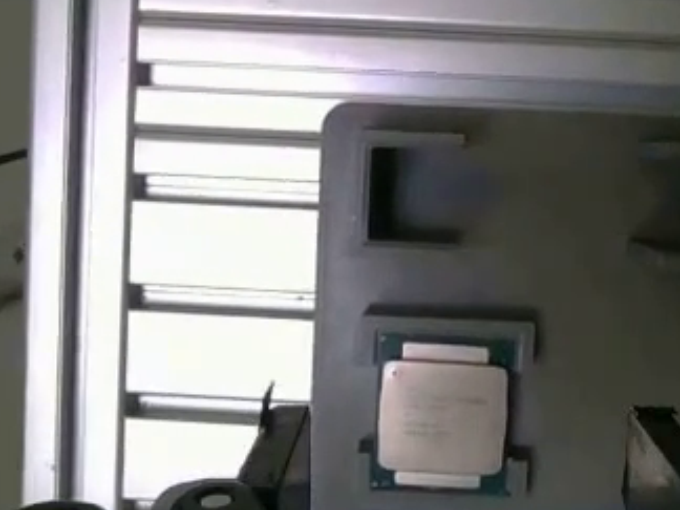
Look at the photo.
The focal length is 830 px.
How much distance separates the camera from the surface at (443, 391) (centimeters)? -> About 27.8 cm.
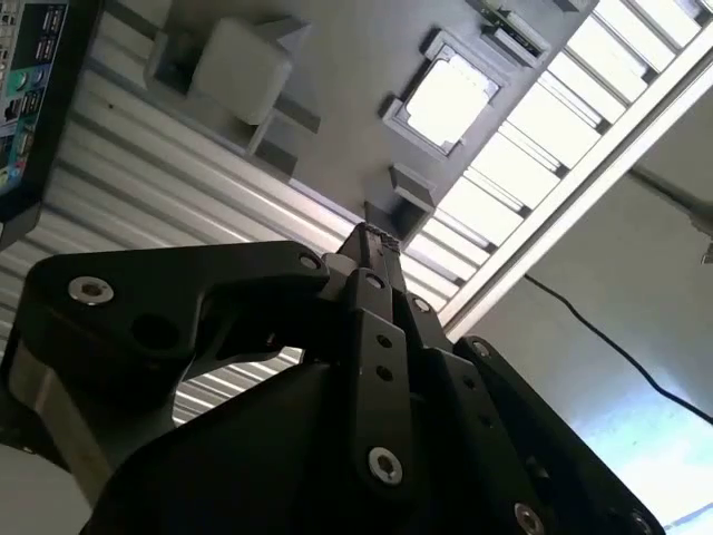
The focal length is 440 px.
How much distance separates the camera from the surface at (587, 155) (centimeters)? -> About 32.4 cm.
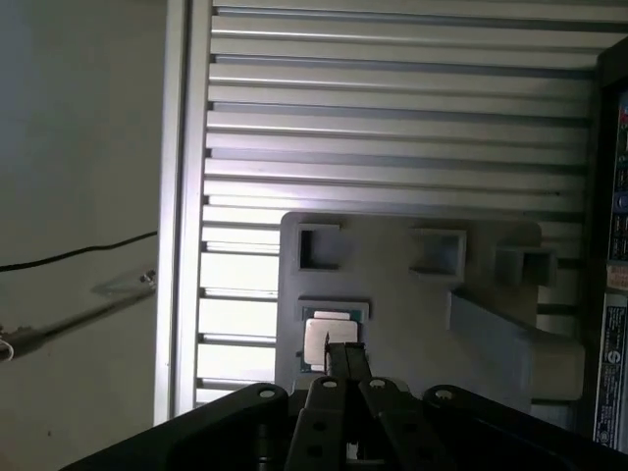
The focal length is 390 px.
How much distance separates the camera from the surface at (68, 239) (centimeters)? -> About 118.6 cm.
